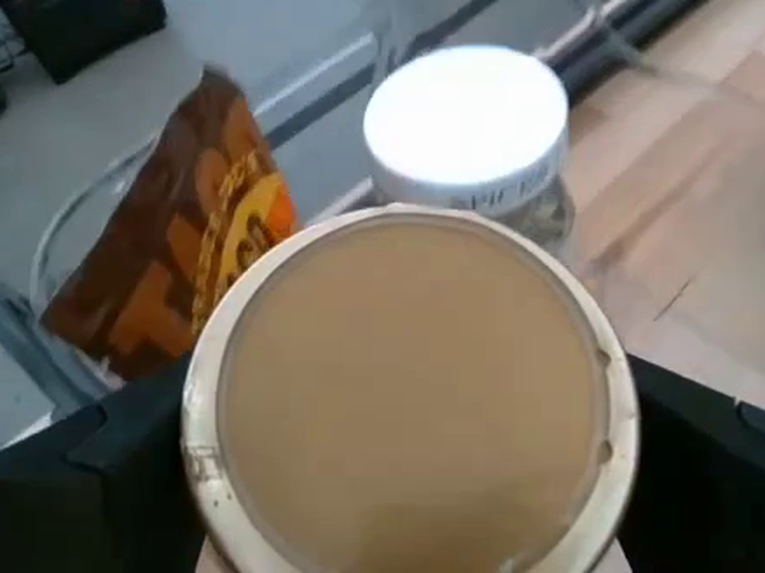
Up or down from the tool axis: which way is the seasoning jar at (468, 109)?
The gripper should go up.
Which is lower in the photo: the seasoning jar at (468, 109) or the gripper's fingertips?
The gripper's fingertips are lower in the photo.
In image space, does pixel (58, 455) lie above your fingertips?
No.
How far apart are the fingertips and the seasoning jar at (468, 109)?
Close to 0.057 m.
